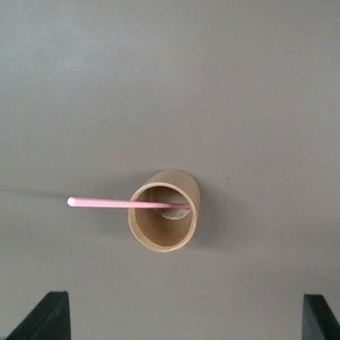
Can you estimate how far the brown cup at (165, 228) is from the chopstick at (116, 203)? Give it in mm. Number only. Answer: 124
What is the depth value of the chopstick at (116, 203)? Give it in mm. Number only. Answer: 428
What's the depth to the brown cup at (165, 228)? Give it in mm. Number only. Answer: 534
